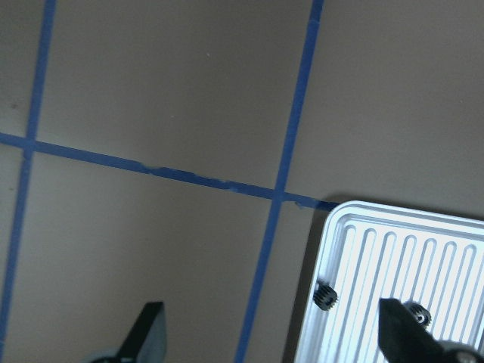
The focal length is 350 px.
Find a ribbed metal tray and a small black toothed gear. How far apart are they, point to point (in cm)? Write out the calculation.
Ribbed metal tray: at (380, 251), depth ≈ 34.5 cm
Small black toothed gear: at (325, 298), depth ≈ 33.3 cm
Difference in the image plane ≈ 7.1 cm
Depth difference = 34.5 - 33.3 = 1.2 cm
Straight-line distance = √(difference in the image plane² + depth difference²) = √(7.1² + 1.2²) = 7.2 cm
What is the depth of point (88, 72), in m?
0.33
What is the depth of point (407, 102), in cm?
33.0
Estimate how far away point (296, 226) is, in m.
0.34
